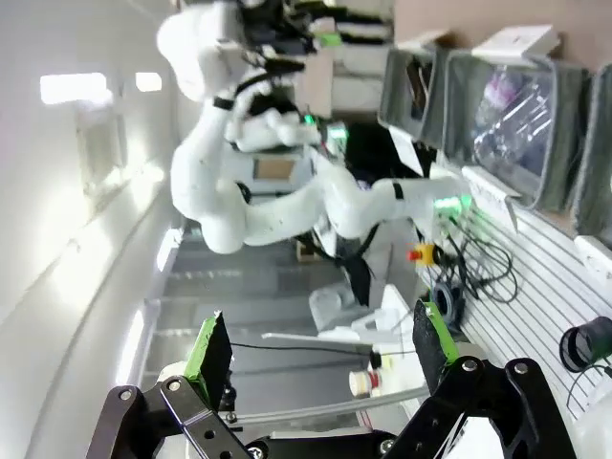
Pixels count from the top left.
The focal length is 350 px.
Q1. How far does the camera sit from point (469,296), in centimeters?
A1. About 89.5cm.

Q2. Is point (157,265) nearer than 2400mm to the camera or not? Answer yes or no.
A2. no

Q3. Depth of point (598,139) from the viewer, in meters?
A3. Somewhere near 0.290m.

